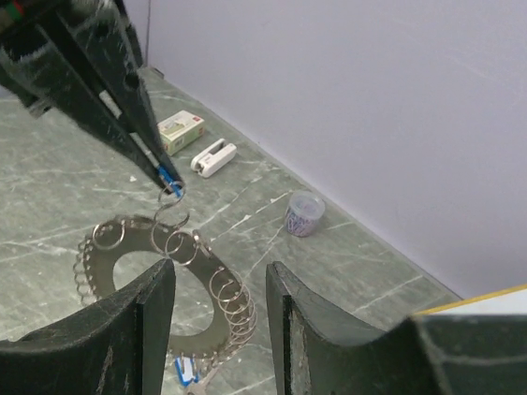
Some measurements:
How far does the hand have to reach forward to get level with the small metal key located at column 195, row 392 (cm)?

3.4 cm

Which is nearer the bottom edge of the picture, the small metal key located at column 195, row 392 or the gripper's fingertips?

the small metal key located at column 195, row 392

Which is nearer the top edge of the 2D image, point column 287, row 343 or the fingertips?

the fingertips

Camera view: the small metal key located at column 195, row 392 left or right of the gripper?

left

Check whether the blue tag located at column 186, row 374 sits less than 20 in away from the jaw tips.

yep

